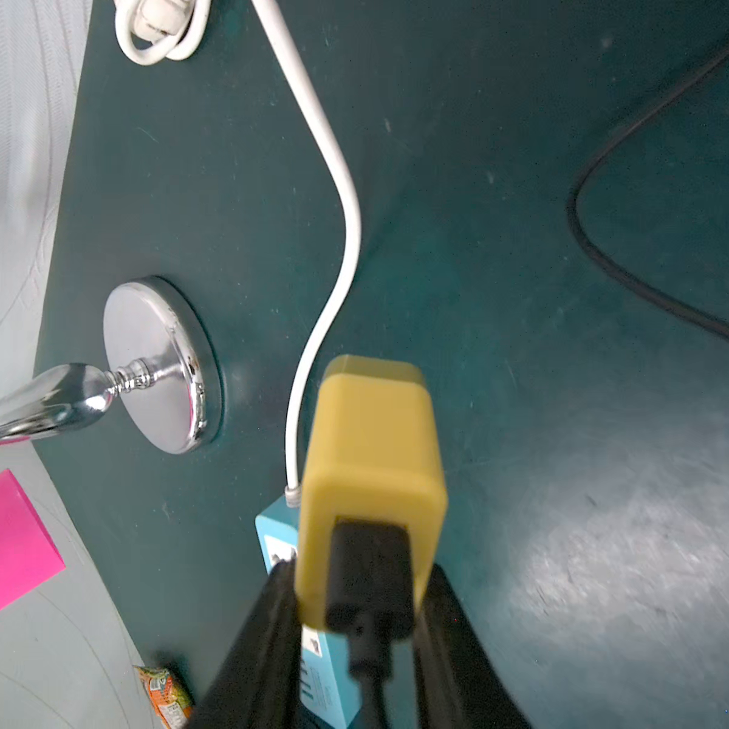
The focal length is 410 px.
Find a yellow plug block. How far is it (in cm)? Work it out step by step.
Location: (373, 477)
Endpoints: (301, 490), (446, 500)
Size in pixels = sqrt((446 - 301)**2 + (500 - 490)**2) = 145 px
Real size ~ 2.7 cm
Distance from the camera = focal length * real size / size in pixels = 410 * 2.7 / 145 = 7.6 cm
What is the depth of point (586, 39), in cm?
14.0
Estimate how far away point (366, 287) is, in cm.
22.0
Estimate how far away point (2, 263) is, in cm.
48.9
